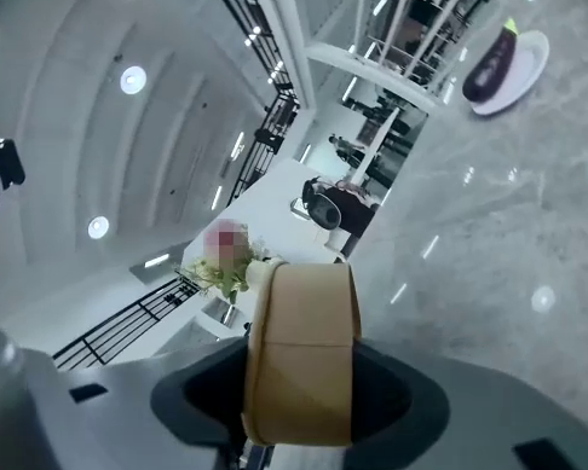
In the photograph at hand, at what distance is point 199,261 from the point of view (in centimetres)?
32.0

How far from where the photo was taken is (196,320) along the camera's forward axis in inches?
139.14

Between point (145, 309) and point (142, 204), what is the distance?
3379 mm

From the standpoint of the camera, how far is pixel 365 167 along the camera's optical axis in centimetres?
138.0

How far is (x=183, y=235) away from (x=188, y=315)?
4010 mm

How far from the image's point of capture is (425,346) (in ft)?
0.421

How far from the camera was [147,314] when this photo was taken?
119.94 inches

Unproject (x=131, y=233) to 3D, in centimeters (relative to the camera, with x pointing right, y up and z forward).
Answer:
(-511.9, 12.4, 467.7)

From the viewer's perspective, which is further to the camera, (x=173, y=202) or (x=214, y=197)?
(x=214, y=197)

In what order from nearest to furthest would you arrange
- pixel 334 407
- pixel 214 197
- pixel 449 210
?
pixel 334 407
pixel 449 210
pixel 214 197

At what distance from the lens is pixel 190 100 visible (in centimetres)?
427.0

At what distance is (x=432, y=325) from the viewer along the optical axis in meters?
0.134

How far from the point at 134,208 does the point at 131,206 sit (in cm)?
16.9

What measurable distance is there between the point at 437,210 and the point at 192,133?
22.086 ft

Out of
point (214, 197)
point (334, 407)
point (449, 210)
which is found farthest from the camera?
point (214, 197)

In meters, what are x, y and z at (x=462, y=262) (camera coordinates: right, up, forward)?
(0.158, -0.023, 0.133)

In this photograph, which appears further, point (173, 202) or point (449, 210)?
point (173, 202)

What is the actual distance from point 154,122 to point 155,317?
4779 mm

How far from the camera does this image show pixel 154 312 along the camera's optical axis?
333.4 centimetres

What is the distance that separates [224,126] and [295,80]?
3.907 meters

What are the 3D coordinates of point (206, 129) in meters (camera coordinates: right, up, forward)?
(-2.912, 3.547, 5.392)

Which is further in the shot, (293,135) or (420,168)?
(293,135)

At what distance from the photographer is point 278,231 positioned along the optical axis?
3646mm
